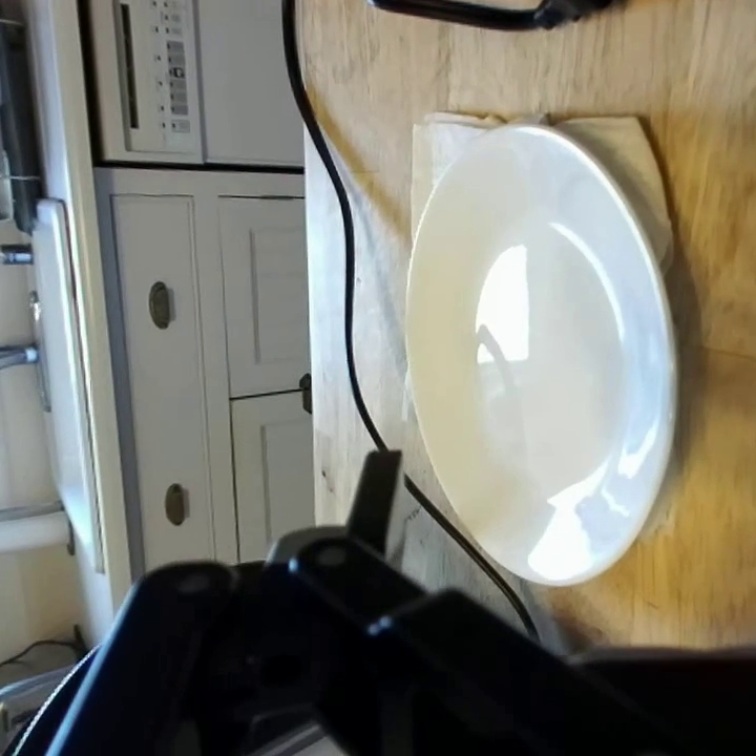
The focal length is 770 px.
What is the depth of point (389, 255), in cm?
40.8
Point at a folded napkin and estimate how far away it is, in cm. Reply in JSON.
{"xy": [636, 164], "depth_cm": 24.9}
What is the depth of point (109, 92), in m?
1.18
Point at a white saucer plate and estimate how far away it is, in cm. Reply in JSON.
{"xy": [543, 352], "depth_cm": 30.4}
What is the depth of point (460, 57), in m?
0.33
